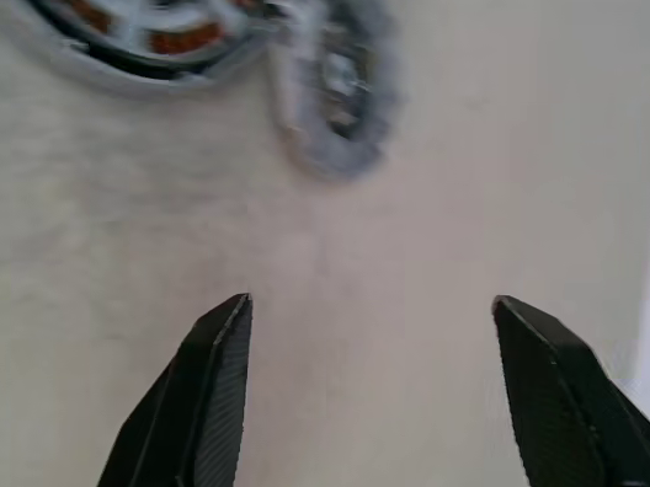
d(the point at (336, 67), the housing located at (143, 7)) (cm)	8.3
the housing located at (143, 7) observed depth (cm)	13.6
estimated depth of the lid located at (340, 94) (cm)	20.2
